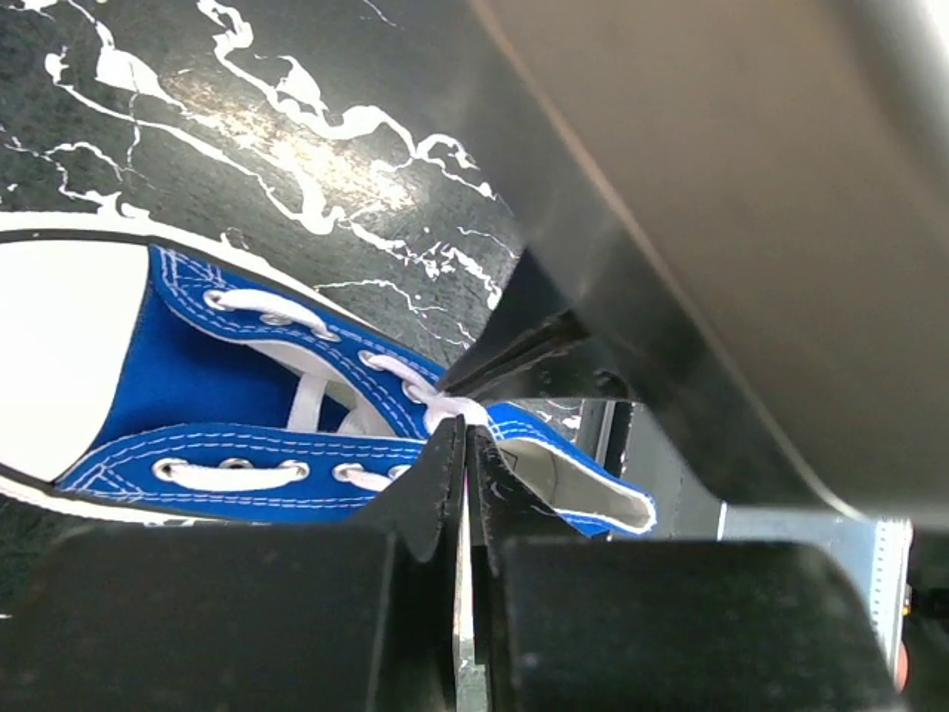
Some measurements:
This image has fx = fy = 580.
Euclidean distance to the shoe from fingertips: 0.083 m.
